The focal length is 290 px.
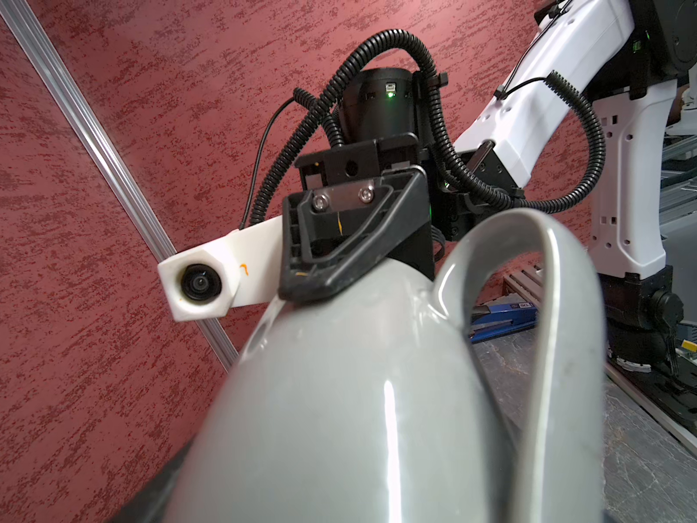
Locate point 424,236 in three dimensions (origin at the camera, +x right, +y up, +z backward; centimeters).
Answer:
(3.4, 1.0, -13.1)

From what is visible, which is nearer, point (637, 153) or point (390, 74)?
point (390, 74)

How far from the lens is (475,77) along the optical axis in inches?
22.67

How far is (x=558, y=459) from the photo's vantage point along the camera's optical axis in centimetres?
4.1

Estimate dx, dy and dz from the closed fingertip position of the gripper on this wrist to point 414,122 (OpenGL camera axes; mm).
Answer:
(40, 133, -90)

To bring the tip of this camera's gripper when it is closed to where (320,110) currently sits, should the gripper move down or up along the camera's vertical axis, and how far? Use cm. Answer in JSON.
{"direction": "up", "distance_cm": 12.8}

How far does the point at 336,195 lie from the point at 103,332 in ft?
1.913

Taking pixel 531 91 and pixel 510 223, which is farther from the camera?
pixel 531 91

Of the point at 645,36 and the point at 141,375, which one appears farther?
the point at 141,375

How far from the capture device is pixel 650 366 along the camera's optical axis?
1.228 ft

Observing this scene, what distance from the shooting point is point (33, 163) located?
50.0 cm

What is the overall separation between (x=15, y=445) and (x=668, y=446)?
0.762m

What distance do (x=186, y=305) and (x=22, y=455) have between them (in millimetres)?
433

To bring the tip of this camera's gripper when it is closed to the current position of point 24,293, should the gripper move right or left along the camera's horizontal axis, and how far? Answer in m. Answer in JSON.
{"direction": "left", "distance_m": 0.461}

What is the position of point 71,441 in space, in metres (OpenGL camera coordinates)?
(-0.388, -0.236, -0.421)

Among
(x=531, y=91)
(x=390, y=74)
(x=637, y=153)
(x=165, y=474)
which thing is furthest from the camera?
(x=637, y=153)

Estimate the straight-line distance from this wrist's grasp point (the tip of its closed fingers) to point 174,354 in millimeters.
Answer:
681

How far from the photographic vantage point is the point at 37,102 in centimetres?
54.3

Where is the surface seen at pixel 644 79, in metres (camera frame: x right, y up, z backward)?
(0.275, 0.159, -0.264)

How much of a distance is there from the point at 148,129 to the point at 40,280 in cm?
33.8

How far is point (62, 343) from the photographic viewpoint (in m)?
0.450

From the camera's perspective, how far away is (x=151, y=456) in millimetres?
522

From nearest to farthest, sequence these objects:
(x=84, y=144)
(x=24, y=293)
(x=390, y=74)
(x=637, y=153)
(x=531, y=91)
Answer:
(x=390, y=74) < (x=531, y=91) < (x=637, y=153) < (x=24, y=293) < (x=84, y=144)

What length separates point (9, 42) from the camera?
53.1 centimetres

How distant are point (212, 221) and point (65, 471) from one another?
45.5 centimetres

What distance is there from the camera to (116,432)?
0.479m

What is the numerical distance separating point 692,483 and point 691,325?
21.1 cm
